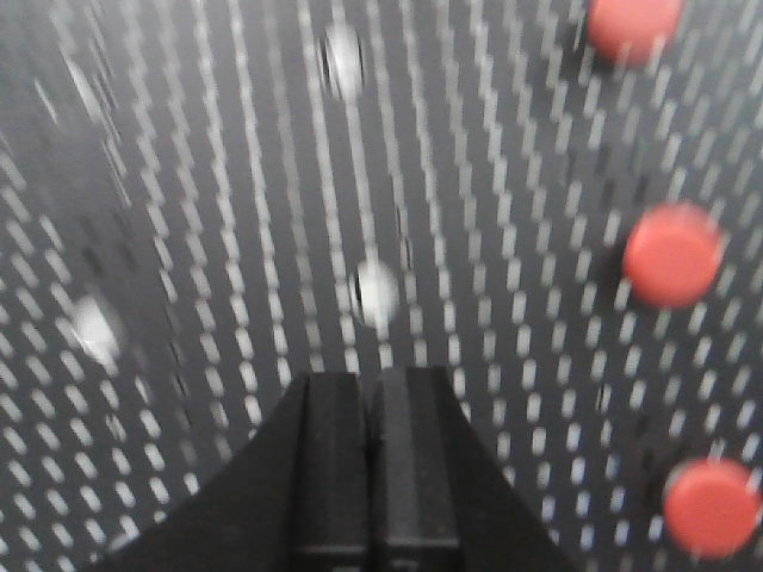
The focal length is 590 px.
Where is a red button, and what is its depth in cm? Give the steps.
Position in the image: (674, 250)
Endpoints: (625, 255), (721, 255)
Size in pixels = 721 - 625 = 96 px
True size ≈ 3.8 cm
Depth = focal length * true size / size in pixels = 590 * 3.8 / 96 = 23.4 cm
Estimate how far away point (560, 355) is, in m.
0.264
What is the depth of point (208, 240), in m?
0.266
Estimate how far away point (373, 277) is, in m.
0.265
